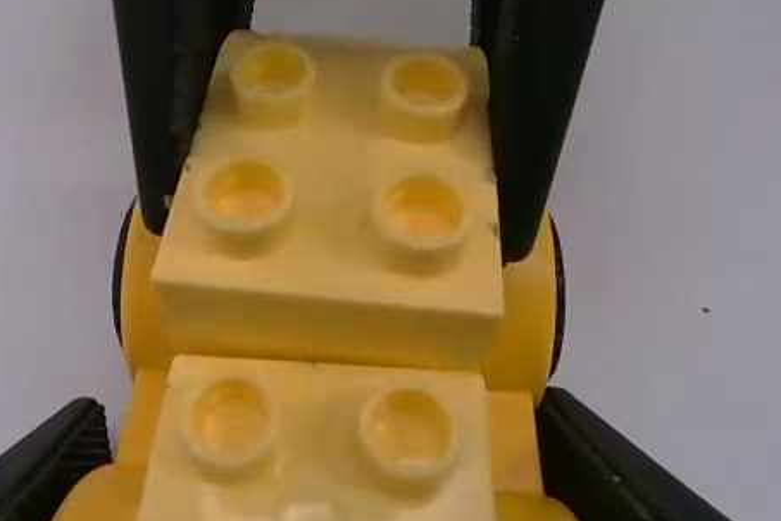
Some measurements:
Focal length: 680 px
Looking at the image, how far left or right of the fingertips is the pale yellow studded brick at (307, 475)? 1 mm left
